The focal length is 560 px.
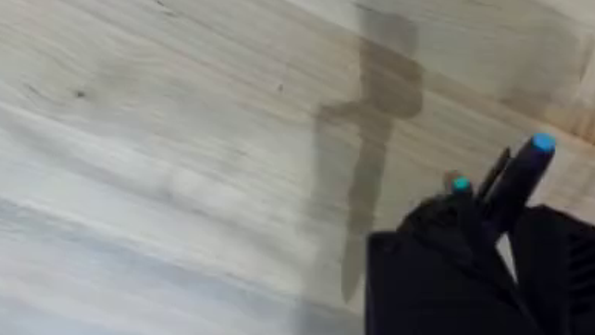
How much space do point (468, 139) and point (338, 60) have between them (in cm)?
7.5

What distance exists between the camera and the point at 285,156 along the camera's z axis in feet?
0.888

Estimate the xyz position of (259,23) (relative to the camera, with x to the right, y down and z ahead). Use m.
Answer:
(-0.016, -0.063, 0.248)

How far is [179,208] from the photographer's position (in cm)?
28.1

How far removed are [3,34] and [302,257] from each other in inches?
6.63

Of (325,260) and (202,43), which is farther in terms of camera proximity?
(325,260)

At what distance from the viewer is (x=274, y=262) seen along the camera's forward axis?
0.958ft

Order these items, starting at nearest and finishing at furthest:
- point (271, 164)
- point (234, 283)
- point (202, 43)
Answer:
point (202, 43)
point (271, 164)
point (234, 283)

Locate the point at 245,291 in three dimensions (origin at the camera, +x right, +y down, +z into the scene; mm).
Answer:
(-27, 66, 299)

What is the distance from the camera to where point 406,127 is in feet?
0.869

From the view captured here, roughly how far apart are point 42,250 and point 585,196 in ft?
0.908

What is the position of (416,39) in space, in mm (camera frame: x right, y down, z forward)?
(54, -58, 249)

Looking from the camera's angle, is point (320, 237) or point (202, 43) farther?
point (320, 237)

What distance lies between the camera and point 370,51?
0.252 m

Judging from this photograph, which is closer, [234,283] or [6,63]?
[6,63]

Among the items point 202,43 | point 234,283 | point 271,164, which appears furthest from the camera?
point 234,283

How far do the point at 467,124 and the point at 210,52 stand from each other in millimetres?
125

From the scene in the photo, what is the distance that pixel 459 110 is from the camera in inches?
10.29

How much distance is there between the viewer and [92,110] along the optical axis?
0.263 m

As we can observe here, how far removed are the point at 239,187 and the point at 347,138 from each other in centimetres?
5.8

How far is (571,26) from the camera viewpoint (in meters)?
0.246

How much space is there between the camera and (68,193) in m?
0.278

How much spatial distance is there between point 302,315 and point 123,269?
0.096 m
